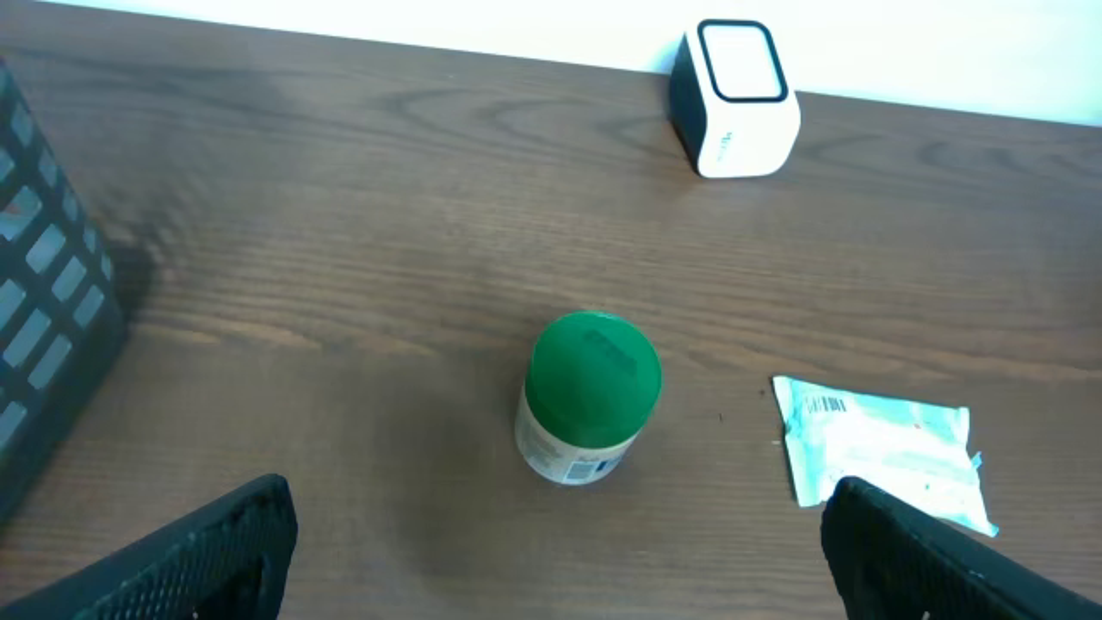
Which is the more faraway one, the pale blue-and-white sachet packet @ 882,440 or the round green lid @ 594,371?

The pale blue-and-white sachet packet.

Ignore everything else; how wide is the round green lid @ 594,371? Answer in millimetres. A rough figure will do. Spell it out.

Sixty-three millimetres.

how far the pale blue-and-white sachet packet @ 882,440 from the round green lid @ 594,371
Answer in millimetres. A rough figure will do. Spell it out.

Two hundred five millimetres.

